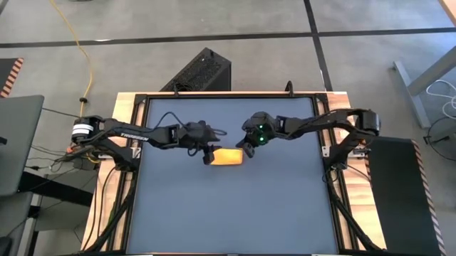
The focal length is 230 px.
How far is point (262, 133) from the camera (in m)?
0.884
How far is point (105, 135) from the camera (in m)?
0.694
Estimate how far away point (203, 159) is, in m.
0.891
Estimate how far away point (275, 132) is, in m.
0.820
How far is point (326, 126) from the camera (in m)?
0.726
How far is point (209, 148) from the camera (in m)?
0.891
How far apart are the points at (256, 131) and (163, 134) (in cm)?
35.4
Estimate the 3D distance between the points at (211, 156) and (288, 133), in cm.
29.7
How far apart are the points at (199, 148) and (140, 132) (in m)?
0.239
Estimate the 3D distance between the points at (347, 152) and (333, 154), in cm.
5.5
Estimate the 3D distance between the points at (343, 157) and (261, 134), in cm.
33.2
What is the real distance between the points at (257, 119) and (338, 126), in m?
0.266
